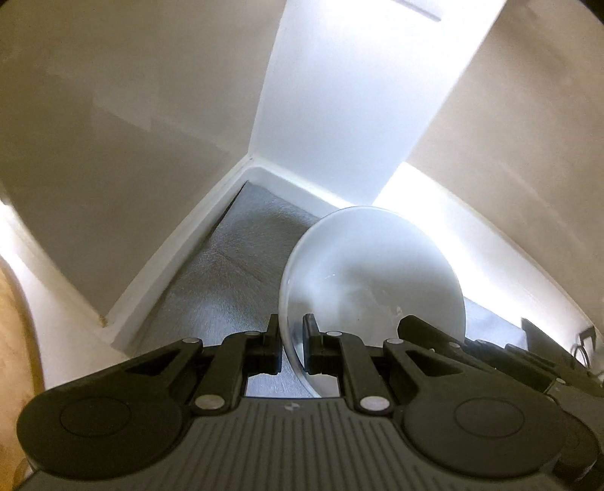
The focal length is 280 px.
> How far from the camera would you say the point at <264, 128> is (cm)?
I'd say 28.8 cm.
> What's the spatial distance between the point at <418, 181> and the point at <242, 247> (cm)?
I'd say 30.1 cm.
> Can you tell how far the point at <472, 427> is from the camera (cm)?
Around 4.6 cm.
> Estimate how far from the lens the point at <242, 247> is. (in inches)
Depth: 11.6 in.
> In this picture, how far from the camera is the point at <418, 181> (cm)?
41.5 cm.
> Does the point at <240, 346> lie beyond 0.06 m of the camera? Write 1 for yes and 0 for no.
1
